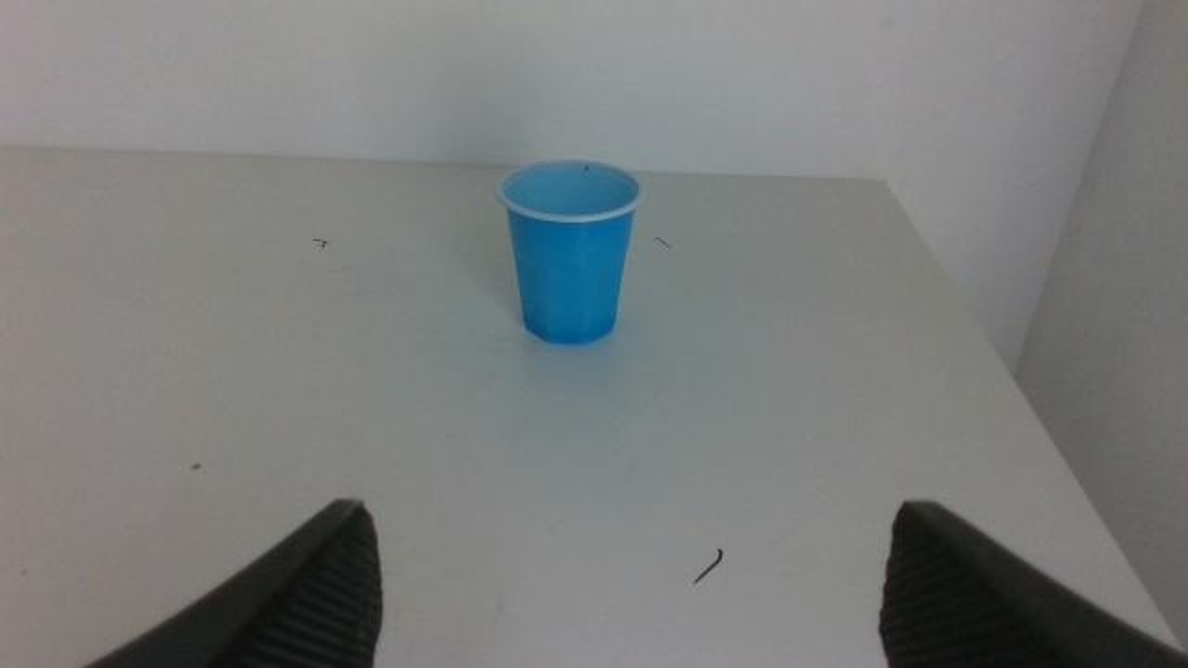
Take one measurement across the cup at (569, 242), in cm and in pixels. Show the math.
True size ≈ 9.4 cm
Edge pixels: (569, 162), (569, 344)
Apparent size = 344 - 162 = 182 px
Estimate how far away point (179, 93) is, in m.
0.603
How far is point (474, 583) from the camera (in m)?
0.303
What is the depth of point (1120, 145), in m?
0.584
